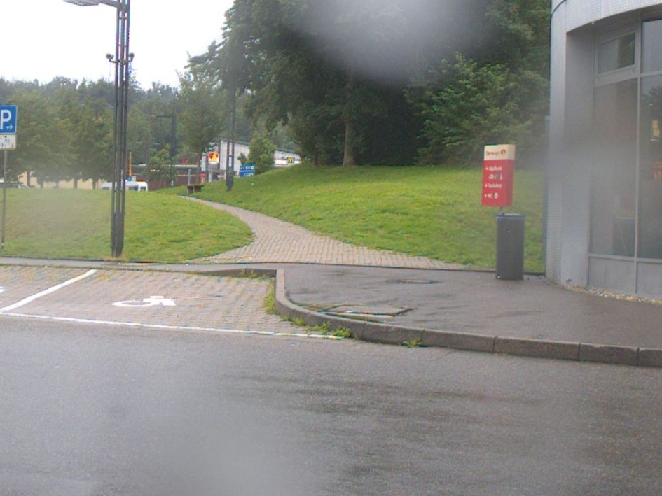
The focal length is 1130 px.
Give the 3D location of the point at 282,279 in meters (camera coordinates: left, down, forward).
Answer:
(0.73, 0.45, 17.14)

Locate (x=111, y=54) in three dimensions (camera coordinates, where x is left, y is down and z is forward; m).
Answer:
(4.48, -3.77, 22.72)

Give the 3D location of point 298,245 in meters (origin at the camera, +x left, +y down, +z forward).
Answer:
(0.69, -0.04, 23.81)

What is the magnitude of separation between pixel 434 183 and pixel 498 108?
598 centimetres

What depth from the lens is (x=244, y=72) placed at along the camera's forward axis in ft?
150

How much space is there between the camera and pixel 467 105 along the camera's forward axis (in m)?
41.5

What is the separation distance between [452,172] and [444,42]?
726 cm

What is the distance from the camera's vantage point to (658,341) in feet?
35.6

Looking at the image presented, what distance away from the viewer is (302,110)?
53.4 meters

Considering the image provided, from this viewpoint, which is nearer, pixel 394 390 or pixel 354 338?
pixel 394 390

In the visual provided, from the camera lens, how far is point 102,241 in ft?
83.4

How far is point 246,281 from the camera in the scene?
60.4 feet

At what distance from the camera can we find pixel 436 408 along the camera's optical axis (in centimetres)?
806

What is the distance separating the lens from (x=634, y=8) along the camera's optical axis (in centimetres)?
1535

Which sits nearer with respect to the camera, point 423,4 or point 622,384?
point 622,384

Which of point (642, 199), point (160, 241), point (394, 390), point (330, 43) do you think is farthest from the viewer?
point (330, 43)

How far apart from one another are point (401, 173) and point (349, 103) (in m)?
4.97

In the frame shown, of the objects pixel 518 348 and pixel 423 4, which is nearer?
pixel 518 348

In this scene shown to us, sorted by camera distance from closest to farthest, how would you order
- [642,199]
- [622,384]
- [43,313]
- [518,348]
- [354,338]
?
[622,384] < [518,348] < [354,338] < [43,313] < [642,199]

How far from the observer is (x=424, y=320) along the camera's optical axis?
12.2m

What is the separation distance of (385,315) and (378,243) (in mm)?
11034

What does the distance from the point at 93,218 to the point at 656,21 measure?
1537 centimetres

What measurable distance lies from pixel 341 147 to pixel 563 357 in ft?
120
